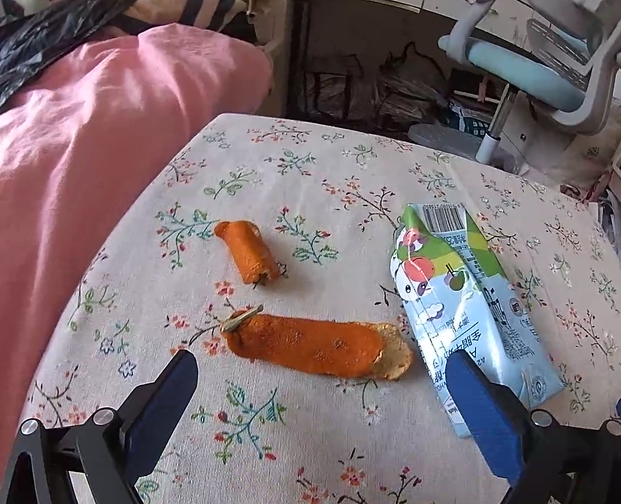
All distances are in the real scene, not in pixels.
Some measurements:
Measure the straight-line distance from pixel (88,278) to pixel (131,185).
around 9 cm
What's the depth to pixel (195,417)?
around 12 cm
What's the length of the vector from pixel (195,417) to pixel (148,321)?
around 6 cm
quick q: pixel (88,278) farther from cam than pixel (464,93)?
no
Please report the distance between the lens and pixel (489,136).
around 72 cm
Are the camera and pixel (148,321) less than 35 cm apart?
yes
